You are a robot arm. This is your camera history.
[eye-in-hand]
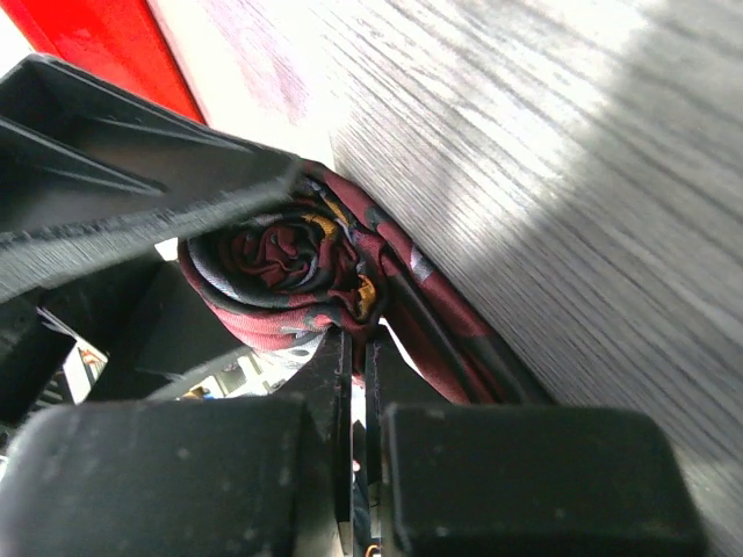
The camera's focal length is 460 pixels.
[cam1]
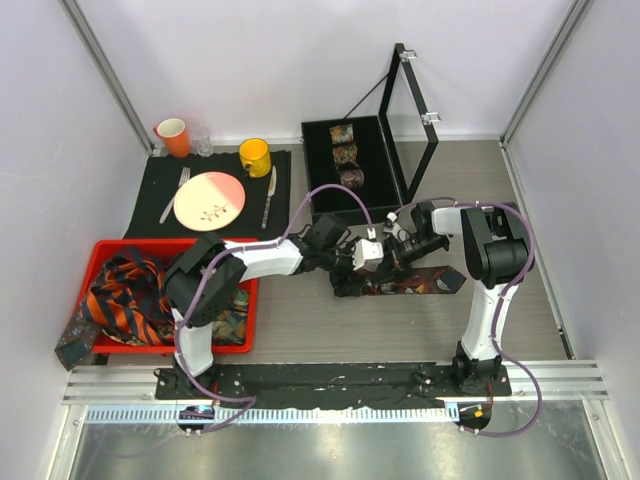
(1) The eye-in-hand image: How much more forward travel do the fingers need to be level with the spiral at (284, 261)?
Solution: 10 mm
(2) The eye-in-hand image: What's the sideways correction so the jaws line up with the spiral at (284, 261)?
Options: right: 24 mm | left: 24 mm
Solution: left: 24 mm
